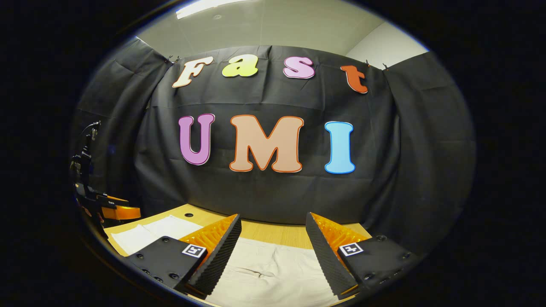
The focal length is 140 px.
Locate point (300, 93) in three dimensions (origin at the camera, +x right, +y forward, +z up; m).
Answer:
(0.136, 0.623, 0.371)

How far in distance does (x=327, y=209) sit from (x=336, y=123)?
51.4 centimetres

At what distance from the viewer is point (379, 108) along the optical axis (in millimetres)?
597

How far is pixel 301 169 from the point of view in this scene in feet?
2.074

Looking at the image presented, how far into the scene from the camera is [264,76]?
24.74 inches

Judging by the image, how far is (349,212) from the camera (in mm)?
618

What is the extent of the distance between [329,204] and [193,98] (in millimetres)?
1025

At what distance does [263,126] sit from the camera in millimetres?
631

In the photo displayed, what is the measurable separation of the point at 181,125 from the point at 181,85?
357 millimetres

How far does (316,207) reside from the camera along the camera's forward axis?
0.636 m

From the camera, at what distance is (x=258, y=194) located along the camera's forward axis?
660mm

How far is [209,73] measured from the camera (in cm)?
64.0

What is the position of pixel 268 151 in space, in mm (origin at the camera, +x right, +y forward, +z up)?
(-22, 634, 29)

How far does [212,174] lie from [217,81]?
0.609 m

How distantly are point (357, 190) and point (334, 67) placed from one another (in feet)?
2.795

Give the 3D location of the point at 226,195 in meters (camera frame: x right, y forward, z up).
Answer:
(-0.250, 0.672, -0.230)

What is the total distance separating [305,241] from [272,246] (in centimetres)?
15.5

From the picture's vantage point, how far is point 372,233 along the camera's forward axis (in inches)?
22.30
